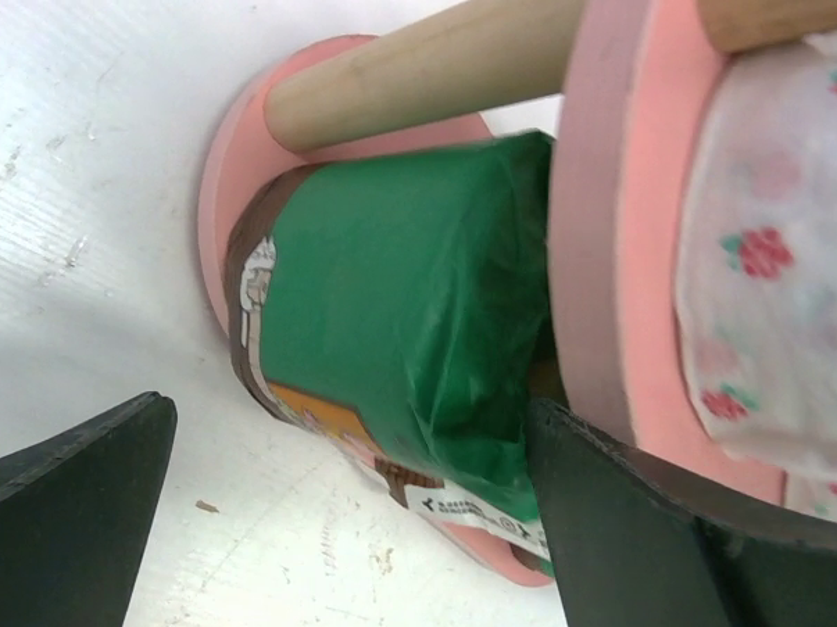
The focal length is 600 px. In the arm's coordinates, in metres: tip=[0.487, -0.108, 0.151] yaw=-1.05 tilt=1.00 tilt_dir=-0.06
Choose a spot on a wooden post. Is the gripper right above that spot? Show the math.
Wooden post: at (471, 61)
Going straight down, the gripper lands at: (149, 353)
Offset right in the picture ≈ 0.040 m
Offset up in the picture ≈ 0.091 m
Picture right, in the arm's axes = (cos(yaw), sin(yaw)) = (cos(-1.05), sin(-1.05)) = (0.498, -0.867)
Picture up, in the arm's axes = (-sin(yaw), cos(yaw)) = (0.867, 0.498)
Move = offset right × picture right + offset up × picture up = 0.040 × (0.498, -0.867) + 0.091 × (0.867, 0.498) = (0.099, 0.011) m
Target = tip + move = (0.487, -0.108) + (0.099, 0.011) = (0.586, -0.097) m
Length of the move = √(0.099² + 0.011²) = 0.100 m
Lined up (within 0.02 m)? 0.100 ≥ 0.02, so no
